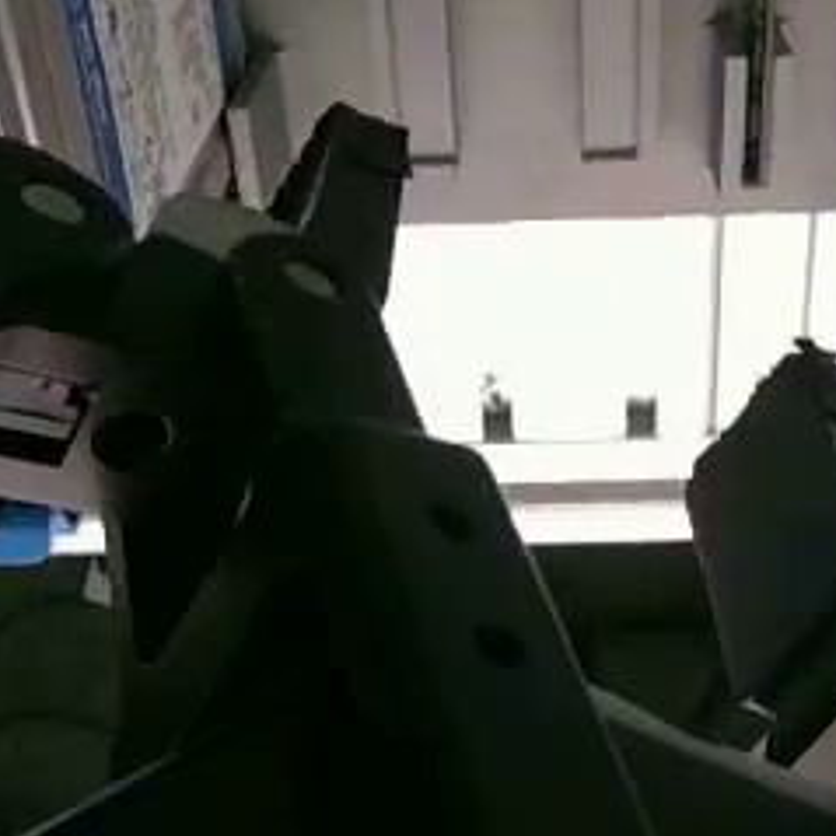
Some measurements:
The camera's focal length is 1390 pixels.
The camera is 323 millimetres above the tabletop.
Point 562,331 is 0 millimetres above the tabletop.
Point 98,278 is 233 millimetres above the tabletop.
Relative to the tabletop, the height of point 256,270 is 225 millimetres.
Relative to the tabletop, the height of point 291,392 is 241 millimetres.
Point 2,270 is 241 millimetres above the tabletop.
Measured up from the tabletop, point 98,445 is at 239 millimetres.
